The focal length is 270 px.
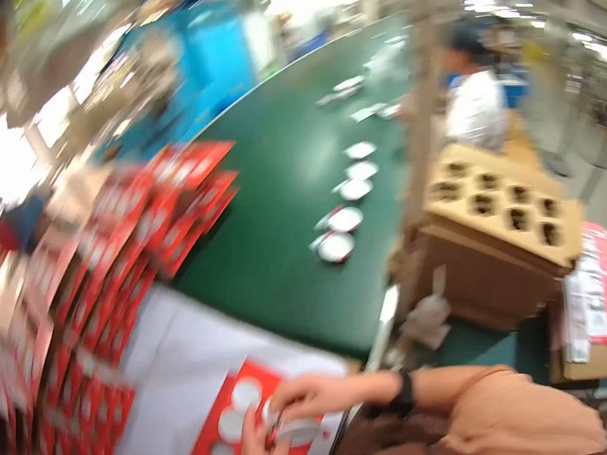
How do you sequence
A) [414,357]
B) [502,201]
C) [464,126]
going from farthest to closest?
1. [464,126]
2. [414,357]
3. [502,201]

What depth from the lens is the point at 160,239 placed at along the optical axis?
28.32 inches

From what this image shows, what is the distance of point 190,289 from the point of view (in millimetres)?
770

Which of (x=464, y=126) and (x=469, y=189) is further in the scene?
(x=464, y=126)

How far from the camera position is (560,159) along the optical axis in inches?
58.60

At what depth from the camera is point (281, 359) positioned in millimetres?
549

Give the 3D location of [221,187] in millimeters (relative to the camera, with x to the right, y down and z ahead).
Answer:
(-281, -136, 875)

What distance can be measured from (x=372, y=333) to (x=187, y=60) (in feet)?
9.654

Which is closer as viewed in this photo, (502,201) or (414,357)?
(502,201)

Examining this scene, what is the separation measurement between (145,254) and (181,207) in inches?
7.35

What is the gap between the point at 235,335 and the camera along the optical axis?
0.617 metres

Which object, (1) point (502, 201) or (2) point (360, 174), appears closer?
(1) point (502, 201)

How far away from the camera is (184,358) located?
1.968 feet

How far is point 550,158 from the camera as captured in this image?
1572 mm

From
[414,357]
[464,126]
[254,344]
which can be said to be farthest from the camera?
[464,126]

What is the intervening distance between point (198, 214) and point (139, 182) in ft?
0.747

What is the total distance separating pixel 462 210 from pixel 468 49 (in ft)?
2.581

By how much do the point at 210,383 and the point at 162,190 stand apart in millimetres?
567

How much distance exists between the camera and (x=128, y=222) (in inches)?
25.88

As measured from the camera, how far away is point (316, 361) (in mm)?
533

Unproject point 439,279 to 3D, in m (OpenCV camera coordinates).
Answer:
(0.242, 0.093, 0.428)

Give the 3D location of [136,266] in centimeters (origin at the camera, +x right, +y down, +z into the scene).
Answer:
(-50.5, 10.7, 68.4)

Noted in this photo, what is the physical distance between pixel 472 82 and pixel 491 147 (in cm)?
25.5
